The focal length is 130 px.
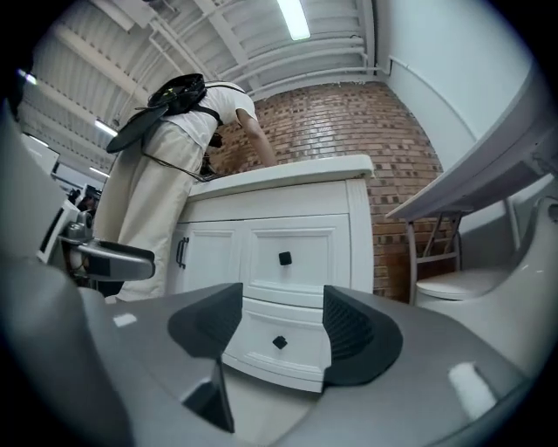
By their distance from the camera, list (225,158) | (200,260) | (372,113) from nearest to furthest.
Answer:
(200,260), (372,113), (225,158)

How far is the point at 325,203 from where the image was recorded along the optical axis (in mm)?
312

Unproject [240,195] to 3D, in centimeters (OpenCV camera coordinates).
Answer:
(-13.1, -8.7, 41.8)

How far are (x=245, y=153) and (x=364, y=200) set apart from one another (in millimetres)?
1177

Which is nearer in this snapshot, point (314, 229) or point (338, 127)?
point (314, 229)

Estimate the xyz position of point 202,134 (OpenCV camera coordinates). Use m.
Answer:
(-0.360, -0.407, 0.493)

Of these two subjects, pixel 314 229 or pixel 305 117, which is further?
pixel 305 117

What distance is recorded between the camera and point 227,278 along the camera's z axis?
0.363 meters

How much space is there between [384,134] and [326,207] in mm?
973

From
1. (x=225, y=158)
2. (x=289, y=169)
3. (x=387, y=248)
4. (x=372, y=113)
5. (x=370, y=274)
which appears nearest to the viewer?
(x=370, y=274)

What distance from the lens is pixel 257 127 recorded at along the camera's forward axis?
0.631 metres

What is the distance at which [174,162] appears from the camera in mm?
402

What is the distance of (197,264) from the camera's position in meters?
0.420

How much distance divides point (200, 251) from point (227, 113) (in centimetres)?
71.4

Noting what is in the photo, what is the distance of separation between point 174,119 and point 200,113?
0.140m

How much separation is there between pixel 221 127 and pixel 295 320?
2145 millimetres

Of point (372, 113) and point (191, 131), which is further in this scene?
point (372, 113)

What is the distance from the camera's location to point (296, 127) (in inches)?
39.48

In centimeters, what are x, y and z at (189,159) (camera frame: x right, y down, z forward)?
(-37.9, -26.1, 45.8)

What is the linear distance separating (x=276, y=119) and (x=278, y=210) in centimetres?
125.5

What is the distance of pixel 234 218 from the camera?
15.88 inches

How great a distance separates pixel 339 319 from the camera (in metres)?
0.068

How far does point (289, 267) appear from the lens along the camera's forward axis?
1.017 ft
